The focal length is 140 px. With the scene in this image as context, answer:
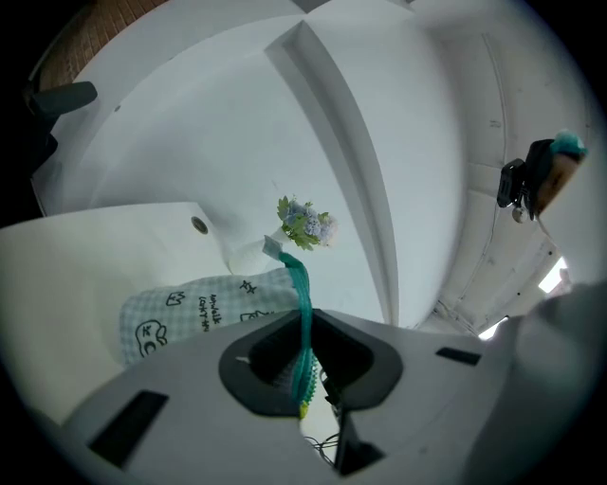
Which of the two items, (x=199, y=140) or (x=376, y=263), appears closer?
(x=199, y=140)

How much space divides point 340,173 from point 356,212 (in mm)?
239

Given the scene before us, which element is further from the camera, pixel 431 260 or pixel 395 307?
pixel 395 307

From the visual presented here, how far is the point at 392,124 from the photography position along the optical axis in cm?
47.6

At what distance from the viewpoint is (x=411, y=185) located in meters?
0.651

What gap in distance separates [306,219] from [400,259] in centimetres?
87.4

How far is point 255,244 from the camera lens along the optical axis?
16.22 inches

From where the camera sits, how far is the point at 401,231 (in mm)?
766

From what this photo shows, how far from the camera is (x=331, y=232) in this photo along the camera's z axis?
384 millimetres

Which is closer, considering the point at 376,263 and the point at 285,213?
the point at 285,213

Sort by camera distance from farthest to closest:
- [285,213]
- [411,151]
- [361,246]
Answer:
1. [361,246]
2. [411,151]
3. [285,213]

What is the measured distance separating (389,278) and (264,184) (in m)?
1.204

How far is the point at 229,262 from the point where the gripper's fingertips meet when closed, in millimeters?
367

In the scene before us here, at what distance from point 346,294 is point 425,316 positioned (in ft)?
8.425

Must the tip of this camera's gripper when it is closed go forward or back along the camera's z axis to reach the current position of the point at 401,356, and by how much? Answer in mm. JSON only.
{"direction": "back", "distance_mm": 66}

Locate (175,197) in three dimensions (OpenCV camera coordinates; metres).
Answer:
(-0.522, -0.184, 0.460)

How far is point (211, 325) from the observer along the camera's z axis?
8.9 cm

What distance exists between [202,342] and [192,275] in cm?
26.3

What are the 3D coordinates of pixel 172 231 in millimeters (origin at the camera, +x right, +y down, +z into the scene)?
(-293, -23, 254)

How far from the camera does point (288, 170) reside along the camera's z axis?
0.579 meters

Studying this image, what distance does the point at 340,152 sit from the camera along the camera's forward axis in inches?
24.01

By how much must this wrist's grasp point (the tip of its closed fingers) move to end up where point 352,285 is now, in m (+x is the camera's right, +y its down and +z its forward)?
(0.366, 0.279, 0.921)

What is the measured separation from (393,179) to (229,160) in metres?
0.736

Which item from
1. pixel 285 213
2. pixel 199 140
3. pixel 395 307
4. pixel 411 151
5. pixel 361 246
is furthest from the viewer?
pixel 395 307

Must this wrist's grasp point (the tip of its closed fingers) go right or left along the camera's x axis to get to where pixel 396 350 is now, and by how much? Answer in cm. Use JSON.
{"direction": "right", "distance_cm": 3.5}

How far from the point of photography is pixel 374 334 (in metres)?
0.064

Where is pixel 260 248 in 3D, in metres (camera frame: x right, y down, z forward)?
(-0.125, 0.019, 0.409)
